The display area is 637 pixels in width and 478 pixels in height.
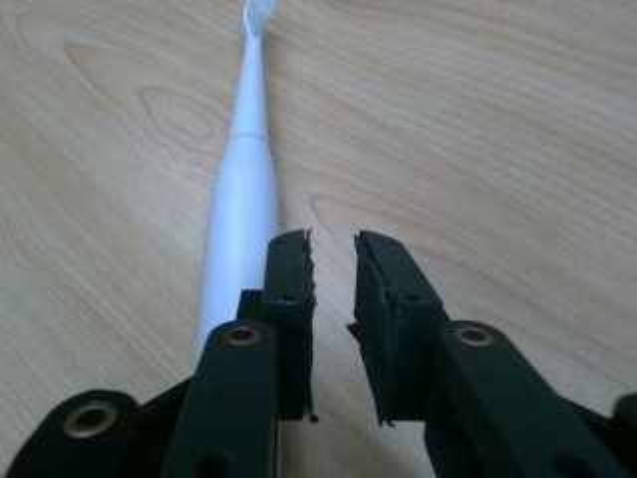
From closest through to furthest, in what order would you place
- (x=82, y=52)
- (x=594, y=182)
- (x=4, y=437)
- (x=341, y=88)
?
(x=4, y=437) → (x=594, y=182) → (x=341, y=88) → (x=82, y=52)

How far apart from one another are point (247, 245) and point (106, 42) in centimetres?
14.8

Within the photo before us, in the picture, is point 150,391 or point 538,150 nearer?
point 150,391

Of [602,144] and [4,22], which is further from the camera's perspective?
[4,22]

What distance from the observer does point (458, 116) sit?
172 mm

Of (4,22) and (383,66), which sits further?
(4,22)

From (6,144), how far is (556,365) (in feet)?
0.75

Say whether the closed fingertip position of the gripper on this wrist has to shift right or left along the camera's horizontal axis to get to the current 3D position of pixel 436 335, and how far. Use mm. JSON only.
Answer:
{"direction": "right", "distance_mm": 17}

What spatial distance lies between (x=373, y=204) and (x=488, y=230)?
0.04 metres

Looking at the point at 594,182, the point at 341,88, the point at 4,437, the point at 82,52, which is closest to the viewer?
the point at 4,437

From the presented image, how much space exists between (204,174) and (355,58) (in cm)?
8.3

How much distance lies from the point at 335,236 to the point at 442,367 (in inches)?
3.49

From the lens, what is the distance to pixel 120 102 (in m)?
0.19

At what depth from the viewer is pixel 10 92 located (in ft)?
0.65

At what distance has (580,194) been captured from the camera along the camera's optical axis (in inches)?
6.09

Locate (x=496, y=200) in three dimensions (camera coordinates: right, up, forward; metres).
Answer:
(0.063, 0.014, 0.156)

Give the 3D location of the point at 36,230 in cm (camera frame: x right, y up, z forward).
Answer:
(-11.1, 0.4, 16.3)

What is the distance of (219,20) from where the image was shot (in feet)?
0.68

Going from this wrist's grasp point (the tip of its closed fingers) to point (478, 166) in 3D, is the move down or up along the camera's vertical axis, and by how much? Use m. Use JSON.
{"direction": "up", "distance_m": 0.033}

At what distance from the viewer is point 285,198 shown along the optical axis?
0.531ft

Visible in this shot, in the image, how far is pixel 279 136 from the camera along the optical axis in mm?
174

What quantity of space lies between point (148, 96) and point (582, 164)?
17.7 centimetres

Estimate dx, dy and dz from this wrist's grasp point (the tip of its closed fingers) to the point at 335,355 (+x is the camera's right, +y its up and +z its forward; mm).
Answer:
(3, -30, 23)

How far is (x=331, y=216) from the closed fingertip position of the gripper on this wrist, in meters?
0.05

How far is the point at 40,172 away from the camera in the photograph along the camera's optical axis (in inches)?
6.89

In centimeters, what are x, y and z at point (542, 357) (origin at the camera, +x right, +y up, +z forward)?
(6.7, -3.5, 13.3)

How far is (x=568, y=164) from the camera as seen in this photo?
0.525 ft
